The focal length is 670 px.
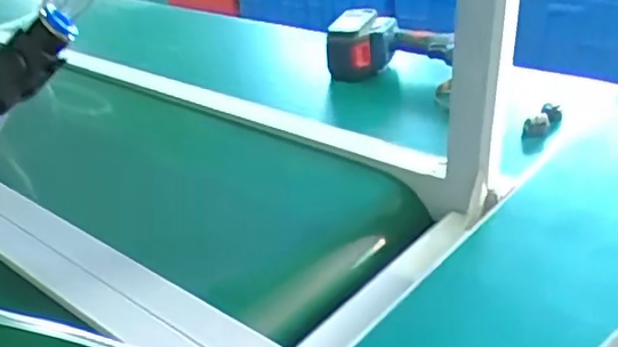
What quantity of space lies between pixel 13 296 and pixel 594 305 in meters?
0.556

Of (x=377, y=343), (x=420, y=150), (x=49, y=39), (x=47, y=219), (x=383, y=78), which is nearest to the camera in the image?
(x=49, y=39)

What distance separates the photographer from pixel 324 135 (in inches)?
34.26

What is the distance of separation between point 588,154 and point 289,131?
1.180ft

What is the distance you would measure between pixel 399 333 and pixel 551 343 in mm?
137

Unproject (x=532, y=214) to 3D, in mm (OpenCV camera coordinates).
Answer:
(225, 42, 698)

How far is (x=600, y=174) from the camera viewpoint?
0.750 meters

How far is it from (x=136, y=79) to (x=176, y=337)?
0.668 metres

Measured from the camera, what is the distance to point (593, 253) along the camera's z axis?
0.667 metres

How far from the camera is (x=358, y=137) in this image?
34.05 inches

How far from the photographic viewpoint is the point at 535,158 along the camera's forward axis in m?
0.808

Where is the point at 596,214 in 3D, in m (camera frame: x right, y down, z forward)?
(0.292, 0.042, 0.709)

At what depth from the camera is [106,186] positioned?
940 millimetres

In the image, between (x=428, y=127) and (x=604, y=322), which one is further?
(x=428, y=127)

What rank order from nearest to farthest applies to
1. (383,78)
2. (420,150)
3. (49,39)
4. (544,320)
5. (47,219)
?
1. (49,39)
2. (544,320)
3. (47,219)
4. (420,150)
5. (383,78)

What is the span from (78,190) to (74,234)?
265mm

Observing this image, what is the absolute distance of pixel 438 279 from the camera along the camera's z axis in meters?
0.616

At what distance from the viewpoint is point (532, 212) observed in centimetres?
70.0

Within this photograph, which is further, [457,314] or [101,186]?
[101,186]

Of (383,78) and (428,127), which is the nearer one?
(428,127)

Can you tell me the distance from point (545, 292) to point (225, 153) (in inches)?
17.22

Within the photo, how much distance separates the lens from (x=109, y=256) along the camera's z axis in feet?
2.189

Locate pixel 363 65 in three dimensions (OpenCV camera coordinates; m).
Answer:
(0.081, -0.161, 1.027)
